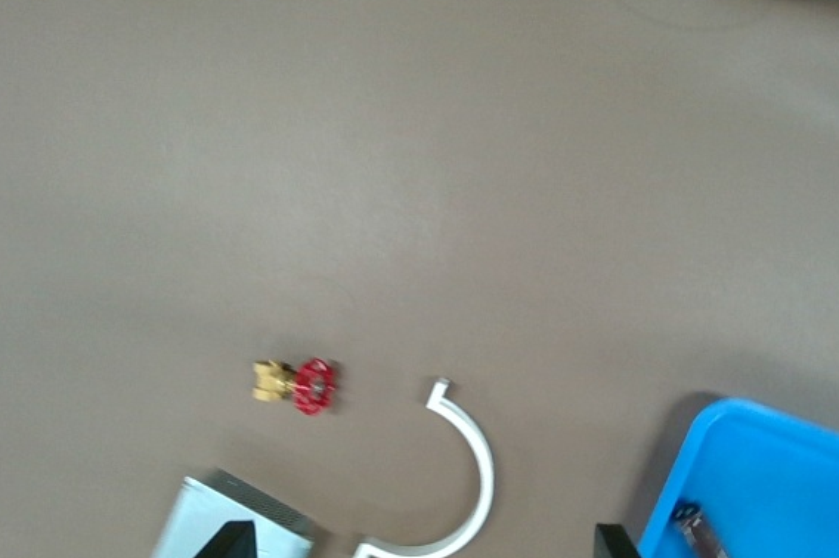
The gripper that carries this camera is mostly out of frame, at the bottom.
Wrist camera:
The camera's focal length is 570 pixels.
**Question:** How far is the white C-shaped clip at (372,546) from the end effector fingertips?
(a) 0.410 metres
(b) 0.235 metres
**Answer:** (a) 0.410 metres

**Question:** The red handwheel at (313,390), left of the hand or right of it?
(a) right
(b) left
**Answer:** (b) left

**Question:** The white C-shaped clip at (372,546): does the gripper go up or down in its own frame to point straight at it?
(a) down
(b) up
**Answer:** (a) down

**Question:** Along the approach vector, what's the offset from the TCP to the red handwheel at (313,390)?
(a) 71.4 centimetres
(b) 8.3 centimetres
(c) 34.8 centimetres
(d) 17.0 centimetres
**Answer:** (c) 34.8 centimetres

